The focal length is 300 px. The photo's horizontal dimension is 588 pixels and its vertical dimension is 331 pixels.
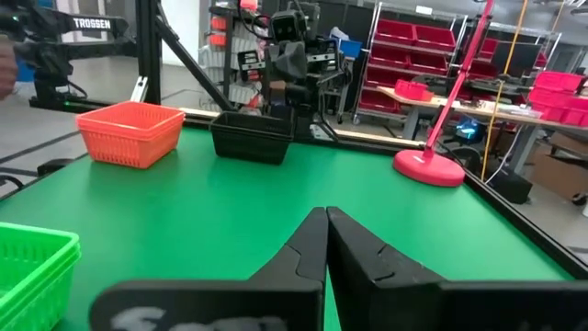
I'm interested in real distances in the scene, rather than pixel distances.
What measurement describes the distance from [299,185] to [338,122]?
3.498 meters

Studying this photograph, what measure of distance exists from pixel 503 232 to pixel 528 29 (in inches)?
178.85

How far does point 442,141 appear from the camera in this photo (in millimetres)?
3575

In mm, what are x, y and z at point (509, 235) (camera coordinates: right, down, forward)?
(314, 99, 432)

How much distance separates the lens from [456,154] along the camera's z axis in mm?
690

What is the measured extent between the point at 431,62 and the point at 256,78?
11.987ft

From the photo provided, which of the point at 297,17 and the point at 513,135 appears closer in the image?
the point at 297,17

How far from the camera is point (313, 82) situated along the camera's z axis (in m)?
0.639

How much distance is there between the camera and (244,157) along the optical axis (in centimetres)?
55.1

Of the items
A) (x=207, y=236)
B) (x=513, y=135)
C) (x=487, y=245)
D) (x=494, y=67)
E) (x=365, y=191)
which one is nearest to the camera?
(x=207, y=236)

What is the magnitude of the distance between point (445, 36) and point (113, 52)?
147.69 inches

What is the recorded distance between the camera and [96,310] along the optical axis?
1.43 inches

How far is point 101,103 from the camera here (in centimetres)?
72.6

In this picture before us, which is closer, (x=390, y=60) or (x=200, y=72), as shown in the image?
(x=200, y=72)

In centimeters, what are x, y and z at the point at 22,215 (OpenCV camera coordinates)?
(-29.7, 5.2, 32.3)

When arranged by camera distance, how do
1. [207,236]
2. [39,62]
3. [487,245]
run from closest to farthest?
[207,236]
[487,245]
[39,62]

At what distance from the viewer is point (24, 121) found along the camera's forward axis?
8.548 ft

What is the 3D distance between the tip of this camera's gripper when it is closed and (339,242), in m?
0.027

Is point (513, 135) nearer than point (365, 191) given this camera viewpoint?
No

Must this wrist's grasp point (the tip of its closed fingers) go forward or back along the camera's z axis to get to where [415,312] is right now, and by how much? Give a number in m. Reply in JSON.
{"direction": "back", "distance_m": 0.067}

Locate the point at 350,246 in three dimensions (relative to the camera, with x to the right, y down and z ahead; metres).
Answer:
(0.014, 0.019, 0.074)

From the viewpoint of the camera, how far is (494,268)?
1.174ft

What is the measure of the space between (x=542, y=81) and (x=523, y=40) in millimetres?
2032

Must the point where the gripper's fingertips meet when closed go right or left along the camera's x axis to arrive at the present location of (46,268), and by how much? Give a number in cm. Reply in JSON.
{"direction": "left", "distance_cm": 16.2}

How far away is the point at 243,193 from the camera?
0.441m

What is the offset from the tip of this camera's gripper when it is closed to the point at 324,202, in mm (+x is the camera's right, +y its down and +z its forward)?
(34, 33, 340)

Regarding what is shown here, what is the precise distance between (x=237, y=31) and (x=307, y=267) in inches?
100.17
